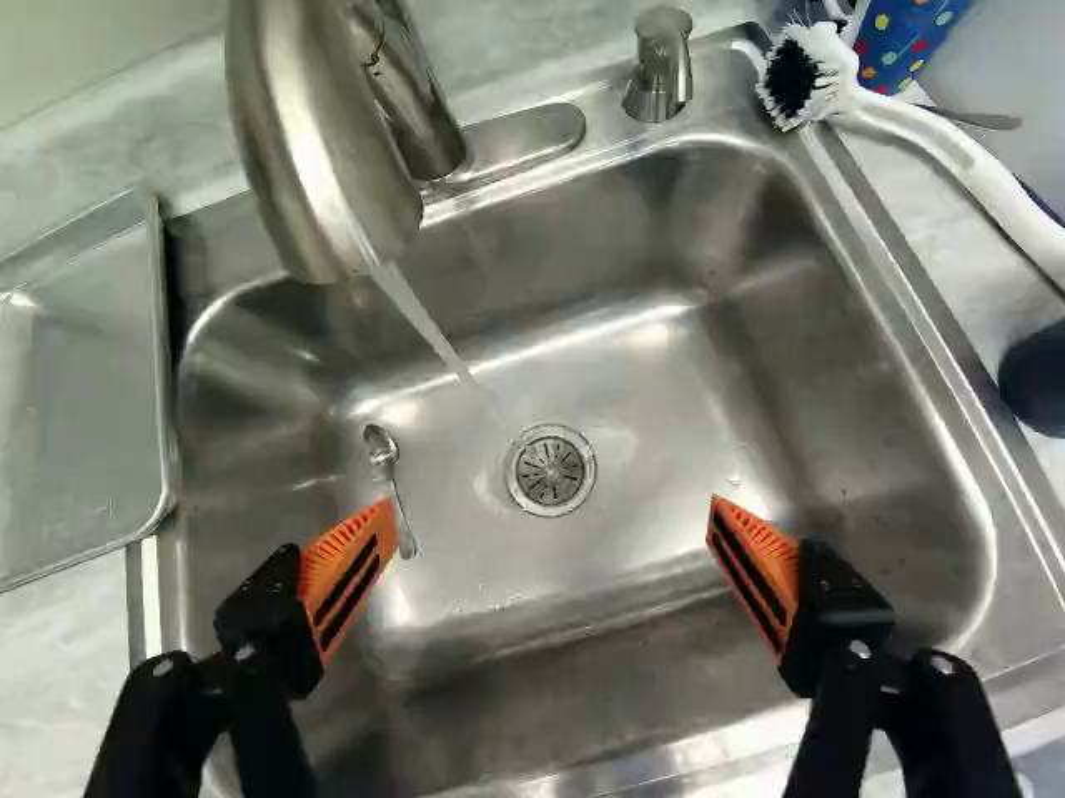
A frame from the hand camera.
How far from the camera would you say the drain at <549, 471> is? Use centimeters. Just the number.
50.0
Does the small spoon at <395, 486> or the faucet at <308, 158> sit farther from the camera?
small spoon
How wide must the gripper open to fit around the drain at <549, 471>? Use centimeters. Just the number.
11.1
